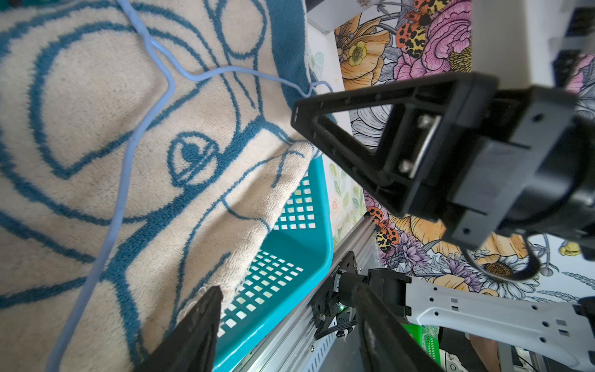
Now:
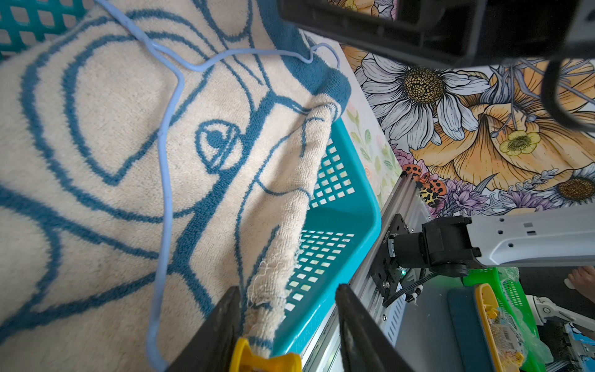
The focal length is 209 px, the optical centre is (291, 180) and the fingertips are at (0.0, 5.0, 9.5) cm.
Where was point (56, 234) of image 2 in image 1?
out of view
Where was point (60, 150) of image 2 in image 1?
[10, 132]
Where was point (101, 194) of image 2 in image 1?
[45, 185]
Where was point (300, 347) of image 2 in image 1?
[224, 370]
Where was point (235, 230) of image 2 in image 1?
[185, 245]
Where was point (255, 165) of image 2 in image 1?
[224, 185]
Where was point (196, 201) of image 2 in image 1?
[151, 210]
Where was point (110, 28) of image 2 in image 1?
[109, 14]
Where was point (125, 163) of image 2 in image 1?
[83, 158]
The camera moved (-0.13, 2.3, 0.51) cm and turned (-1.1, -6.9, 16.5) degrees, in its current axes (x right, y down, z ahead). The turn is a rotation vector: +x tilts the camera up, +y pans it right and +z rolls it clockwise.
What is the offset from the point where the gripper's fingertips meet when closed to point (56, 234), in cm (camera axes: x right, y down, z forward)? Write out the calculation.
Match in image 1: out of view, so can't triangulate
Depth ~ 8.3 cm
Right of the camera = (x - centre x) * depth / focal length = (56 - 291) * 8.3 / 209 = -9.3 cm
Down from the camera = (y - centre y) * depth / focal length = (234 - 180) * 8.3 / 209 = 2.1 cm
From the fingertips = (right, down, depth) - fingertips = (-9.3, 2.1, 8.3) - (0.0, 5.0, 9.5) = (-9.3, -2.9, -1.2) cm
If I closed now, would that point be between the fingertips? no
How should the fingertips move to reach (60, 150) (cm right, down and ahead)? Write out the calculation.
Match in image 1: (10, 132)
Lens distortion: small
Corrected for the turn = (10, 132) rotated by (1.1, 6.9, -16.5) degrees = (69, 202)
Parallax in y = 202 - 150 = 52 px
Pixels from centre = 202 - 180 = 22 px
Depth = (focal length * move down - pixels from centre * move ahead) / parallax = (209 * 2.3 - 22 * 0.51) / 52 = (480.7 - 11.22) / 52 = 469.48 / 52 = 9.0 cm
Right of the camera = (x - centre x) * depth / focal length = (60 - 291) * 9.0 / 209 = -9.9 cm
Down from the camera = (y - centre y) * depth / focal length = (150 - 180) * 9.0 / 209 = -1.3 cm
From the fingertips = (right, down, depth) - fingertips = (-9.9, -1.3, 9.0) - (0.0, 5.0, 9.5) = (-9.9, -6.3, -0.5) cm
If I closed now, would that point be between the fingertips? no
